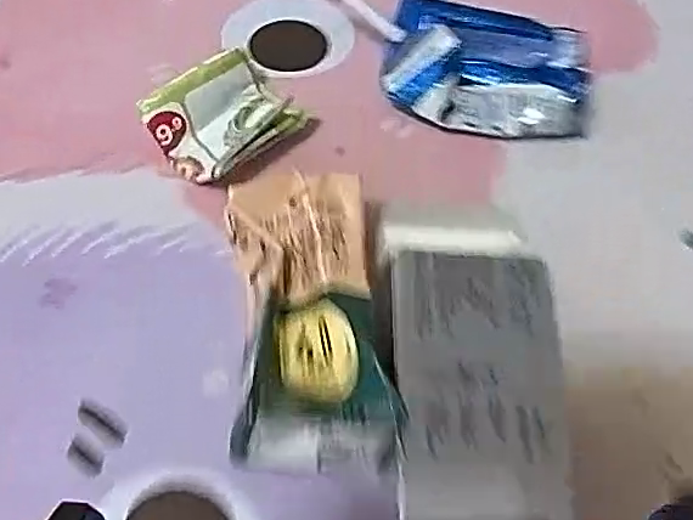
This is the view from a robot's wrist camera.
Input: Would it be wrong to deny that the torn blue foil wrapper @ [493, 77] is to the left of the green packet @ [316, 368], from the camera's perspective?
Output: No.
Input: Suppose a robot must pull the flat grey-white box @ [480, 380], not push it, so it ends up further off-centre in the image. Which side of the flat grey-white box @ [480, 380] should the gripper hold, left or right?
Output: Right.
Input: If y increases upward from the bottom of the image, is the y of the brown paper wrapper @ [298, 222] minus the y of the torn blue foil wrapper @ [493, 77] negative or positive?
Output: Negative.
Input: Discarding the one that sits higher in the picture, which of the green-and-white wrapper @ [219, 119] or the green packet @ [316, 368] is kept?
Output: The green packet.
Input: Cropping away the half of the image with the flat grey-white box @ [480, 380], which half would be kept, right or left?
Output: Left.
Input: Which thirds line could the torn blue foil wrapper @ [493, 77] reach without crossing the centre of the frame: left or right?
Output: Right.
